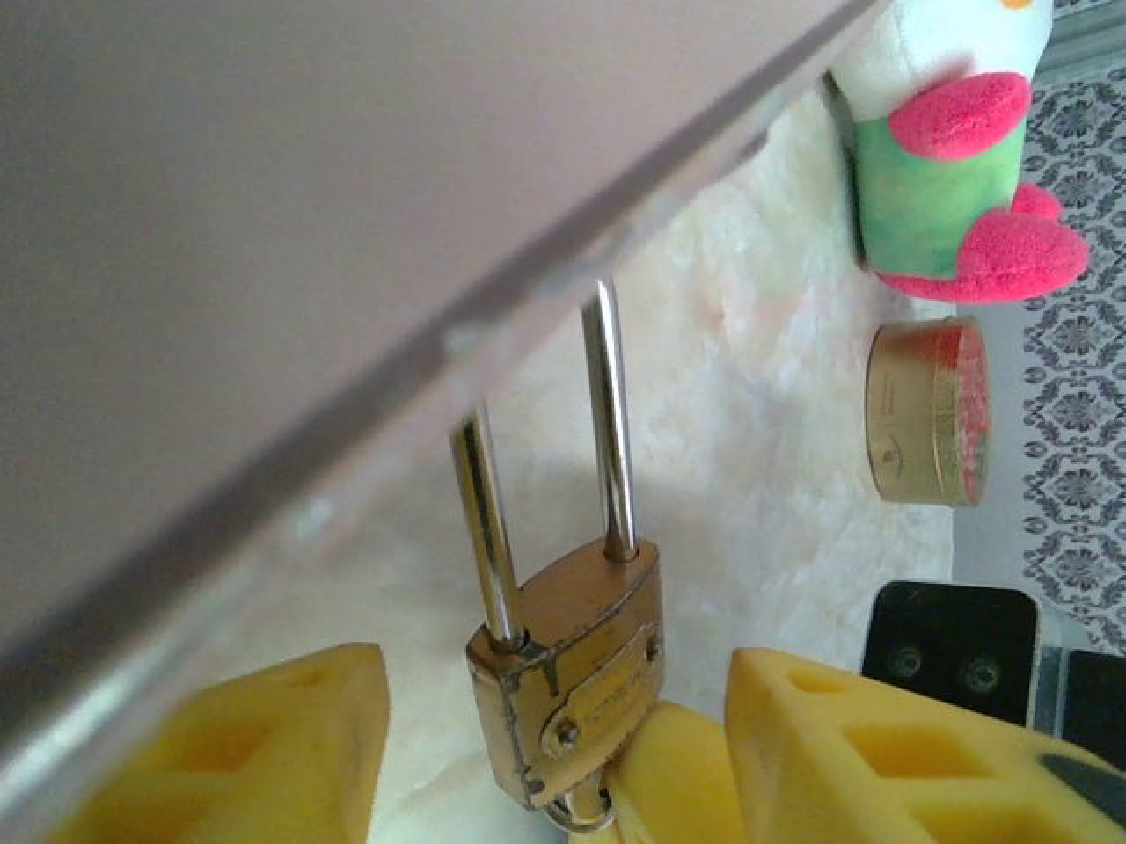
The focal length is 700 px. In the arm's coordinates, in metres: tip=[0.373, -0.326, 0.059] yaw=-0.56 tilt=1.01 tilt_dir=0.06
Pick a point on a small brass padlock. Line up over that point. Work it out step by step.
Small brass padlock: pixel (572, 669)
Spot straight below the gripper: (557, 680)
Offset right in the picture ~ 0.002 m
Offset up in the picture ~ 0.001 m
Picture right, in the arm's axes = (cos(yaw), sin(yaw)) = (cos(-0.56), sin(-0.56)) = (0.847, -0.531)
Picture up, in the arm's axes = (-sin(yaw), cos(yaw)) = (0.531, 0.847)
Move = offset right * picture right + offset up * picture up = 0.002 * (0.847, -0.531) + 0.001 * (0.531, 0.847) = (0.002, 0.000) m
New position = tip + move = (0.373, -0.326) + (0.002, 0.000) = (0.375, -0.326) m
Length of the move = sqrt(0.002**2 + 0.000**2) = 0.002 m
Lined up before moving (within 0.02 m)? 0.002 < 0.02, so yes
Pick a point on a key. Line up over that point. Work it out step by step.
Key: pixel (581, 813)
Spot straight below the gripper: (557, 680)
Offset right in the picture ~ 0.015 m
Offset up in the picture ~ -0.026 m
Picture right, in the arm's axes = (cos(yaw), sin(yaw)) = (cos(-0.56), sin(-0.56)) = (0.847, -0.531)
Picture up, in the arm's axes = (-sin(yaw), cos(yaw)) = (0.531, 0.847)
Move = offset right * picture right + offset up * picture up = 0.015 * (0.847, -0.531) + (-0.026) * (0.531, 0.847) = (-0.001, -0.030) m
New position = tip + move = (0.373, -0.326) + (-0.001, -0.030) = (0.372, -0.356) m
Length of the move = sqrt((-0.001)**2 + (-0.030)**2) = 0.030 m
Lined up before moving (within 0.02 m)? 0.030 >= 0.02, so no
